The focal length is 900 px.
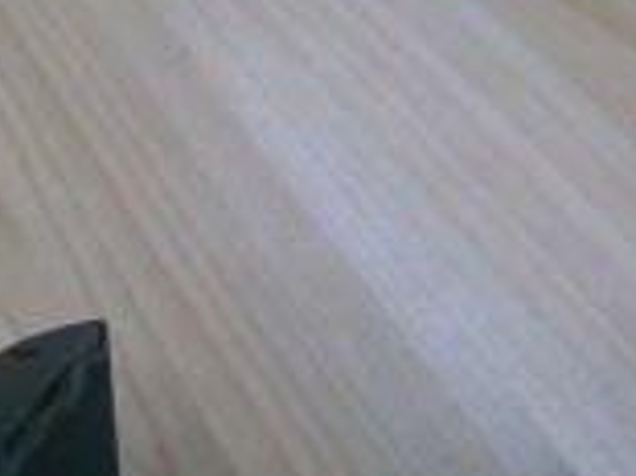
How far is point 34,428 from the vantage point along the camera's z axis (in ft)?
0.233

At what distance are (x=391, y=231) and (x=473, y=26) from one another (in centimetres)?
4.6

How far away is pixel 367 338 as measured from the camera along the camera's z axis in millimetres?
124

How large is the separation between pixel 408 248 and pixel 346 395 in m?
0.025

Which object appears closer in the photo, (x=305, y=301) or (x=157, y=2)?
(x=305, y=301)

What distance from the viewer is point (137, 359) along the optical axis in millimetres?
121

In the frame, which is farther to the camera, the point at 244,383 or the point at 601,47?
the point at 601,47

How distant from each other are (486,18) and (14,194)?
85mm

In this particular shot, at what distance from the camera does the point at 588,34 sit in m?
0.158

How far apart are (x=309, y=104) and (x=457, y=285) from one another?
39 mm

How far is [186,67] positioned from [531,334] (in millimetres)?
70

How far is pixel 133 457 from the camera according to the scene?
0.113 metres

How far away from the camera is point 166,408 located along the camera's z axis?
11.7 cm

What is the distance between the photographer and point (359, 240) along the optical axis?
0.436 ft

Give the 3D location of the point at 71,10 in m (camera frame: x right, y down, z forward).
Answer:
(-0.041, -0.038, 0.153)

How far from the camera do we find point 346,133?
0.469ft

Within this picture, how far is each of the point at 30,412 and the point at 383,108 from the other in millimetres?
89

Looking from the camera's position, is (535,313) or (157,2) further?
(157,2)

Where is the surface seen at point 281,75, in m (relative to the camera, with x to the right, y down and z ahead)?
(-0.006, -0.026, 0.148)

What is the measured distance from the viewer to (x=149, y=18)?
153 mm

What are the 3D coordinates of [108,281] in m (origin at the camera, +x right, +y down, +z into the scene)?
(-0.029, 0.006, 0.127)
